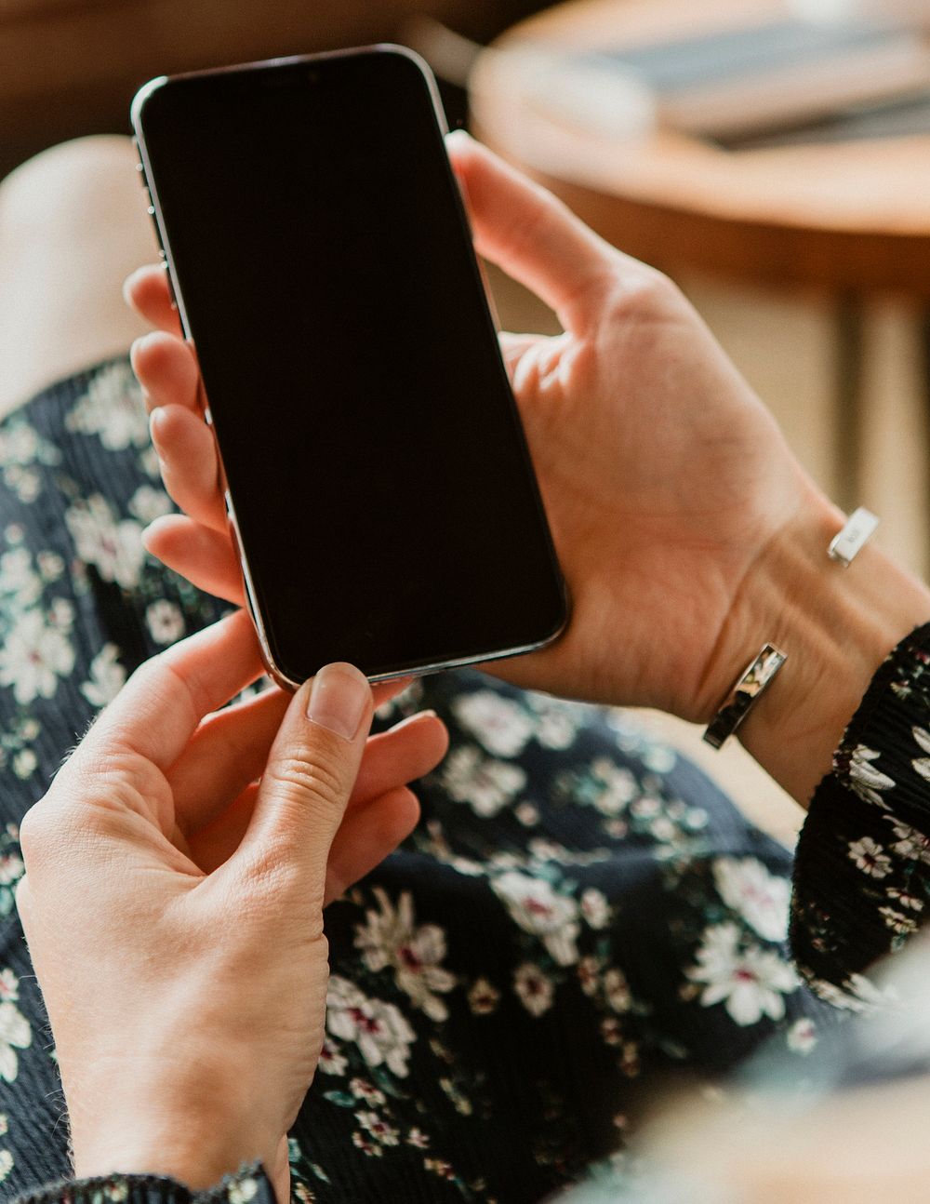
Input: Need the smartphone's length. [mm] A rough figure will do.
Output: 141
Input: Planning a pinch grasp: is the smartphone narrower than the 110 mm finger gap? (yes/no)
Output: yes
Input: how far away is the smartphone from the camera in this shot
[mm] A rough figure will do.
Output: 395
